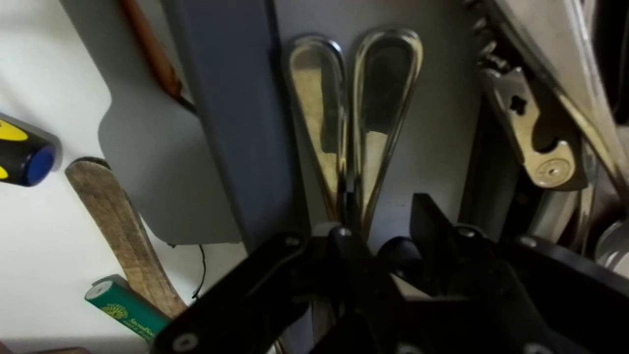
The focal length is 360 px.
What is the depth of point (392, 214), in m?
0.195
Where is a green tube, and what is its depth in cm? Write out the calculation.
Pixel: (112, 298)
Opposite edges: (118, 321), (136, 294)
Size in the image = √((136 − 118)² + (321 − 294)²) = 32 px
Real size ≈ 2.2 cm
Depth = focal length × real size ÷ size in the image = 360 × 2.2 ÷ 32 = 24.8 cm
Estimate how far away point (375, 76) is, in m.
0.138
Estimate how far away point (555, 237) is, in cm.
18.9
